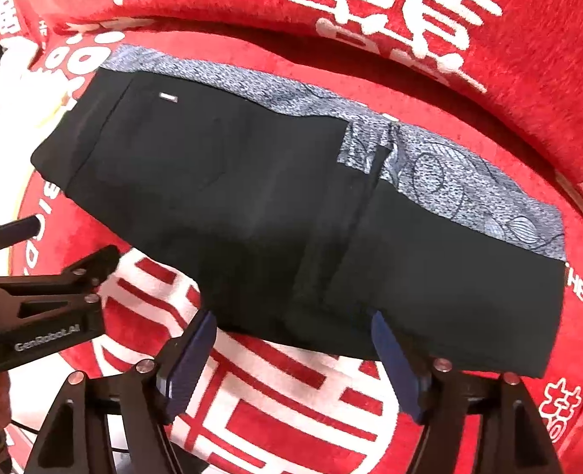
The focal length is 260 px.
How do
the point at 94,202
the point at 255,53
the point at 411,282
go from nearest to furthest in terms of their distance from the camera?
the point at 411,282 < the point at 94,202 < the point at 255,53

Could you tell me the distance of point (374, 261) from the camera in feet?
0.51

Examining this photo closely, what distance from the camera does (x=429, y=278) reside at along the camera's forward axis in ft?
0.50

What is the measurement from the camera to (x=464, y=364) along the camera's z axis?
0.14 m

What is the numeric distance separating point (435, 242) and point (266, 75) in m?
0.20

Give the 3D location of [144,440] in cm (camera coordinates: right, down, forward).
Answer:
(-3.6, 4.9, 4.1)

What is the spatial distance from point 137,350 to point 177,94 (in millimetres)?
256

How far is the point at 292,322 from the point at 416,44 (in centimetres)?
25.5

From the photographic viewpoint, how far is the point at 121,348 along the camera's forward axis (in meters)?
0.21

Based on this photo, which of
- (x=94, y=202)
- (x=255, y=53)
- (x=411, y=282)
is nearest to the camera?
(x=411, y=282)

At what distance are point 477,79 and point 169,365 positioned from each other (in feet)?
0.95

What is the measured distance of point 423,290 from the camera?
15.1 centimetres

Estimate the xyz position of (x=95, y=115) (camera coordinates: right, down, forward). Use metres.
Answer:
(-0.210, -0.132, 0.200)

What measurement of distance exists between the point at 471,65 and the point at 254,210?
0.23 meters

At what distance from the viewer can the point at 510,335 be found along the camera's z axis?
5.44 inches

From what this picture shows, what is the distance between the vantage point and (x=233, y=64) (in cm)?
24.7

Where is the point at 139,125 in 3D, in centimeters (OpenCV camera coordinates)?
(-14.6, -10.8, 20.6)

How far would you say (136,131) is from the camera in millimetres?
205

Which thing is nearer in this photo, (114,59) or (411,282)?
(411,282)

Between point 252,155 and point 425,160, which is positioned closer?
point 425,160

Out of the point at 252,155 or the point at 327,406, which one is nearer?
the point at 327,406

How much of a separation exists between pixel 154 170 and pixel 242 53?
0.566 ft

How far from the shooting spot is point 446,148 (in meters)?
0.18
